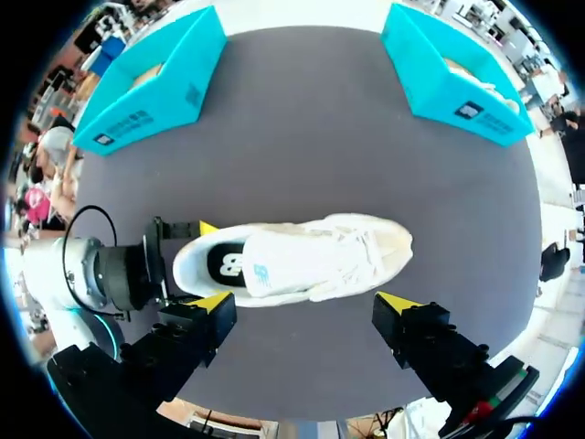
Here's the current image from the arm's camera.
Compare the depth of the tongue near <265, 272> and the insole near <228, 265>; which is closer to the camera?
The tongue
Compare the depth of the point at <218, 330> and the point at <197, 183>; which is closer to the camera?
The point at <218, 330>
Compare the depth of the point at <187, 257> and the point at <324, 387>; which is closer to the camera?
The point at <187, 257>
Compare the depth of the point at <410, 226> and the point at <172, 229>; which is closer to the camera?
The point at <172, 229>
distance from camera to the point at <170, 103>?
21 cm
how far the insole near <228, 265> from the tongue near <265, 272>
8 cm
